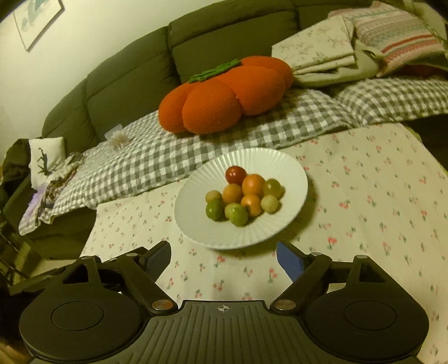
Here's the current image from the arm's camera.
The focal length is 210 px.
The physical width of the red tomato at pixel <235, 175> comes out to 0.034 m.
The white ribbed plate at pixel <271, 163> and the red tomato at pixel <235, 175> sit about 0.068 m from each other.
